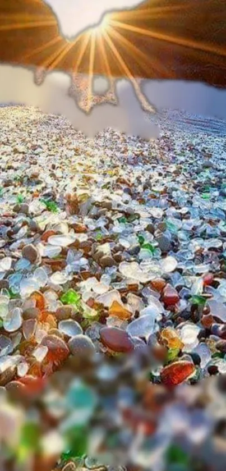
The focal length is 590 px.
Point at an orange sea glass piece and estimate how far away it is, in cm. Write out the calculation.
Location: (176, 373)
Endpoints: (161, 379), (194, 365)
Span in pixels = sqrt((194 - 161)^2 + (379 - 365)^2) = 36 px
Physical span ≈ 2.7 cm
Depth = focal length * physical span / span in pixels = 590 * 2.7 / 36 = 44.2 cm
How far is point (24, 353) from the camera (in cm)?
46.8
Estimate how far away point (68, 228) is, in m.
0.67
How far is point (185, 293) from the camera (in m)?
0.55
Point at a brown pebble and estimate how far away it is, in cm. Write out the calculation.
Location: (116, 339)
Endpoints: (100, 331), (133, 348)
Span in pixels = sqrt((133 - 100)^2 + (348 - 331)^2) = 37 px
Physical span ≈ 3.0 cm
Depth = focal length * physical span / span in pixels = 590 * 3.0 / 37 = 47.8 cm
